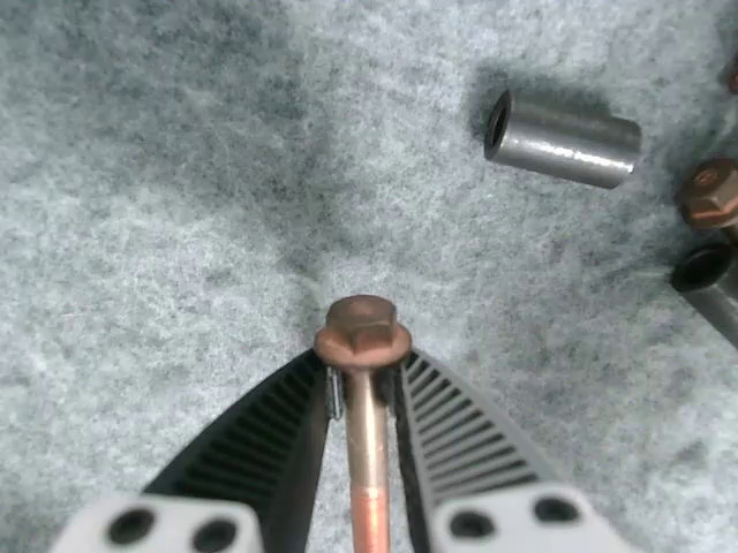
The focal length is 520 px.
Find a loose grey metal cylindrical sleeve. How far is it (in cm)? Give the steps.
Location: (562, 138)
Edges: (488, 121), (635, 161)
Size in the image = √((635 - 488)² + (161 - 121)²) = 152 px
Actual size ≈ 3.7 cm
Distance from the camera = focal length · actual size / size in the image = 520 · 3.7 / 152 = 12.7 cm
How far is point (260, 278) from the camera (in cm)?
14.9
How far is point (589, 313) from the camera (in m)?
0.157
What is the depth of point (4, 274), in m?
0.146
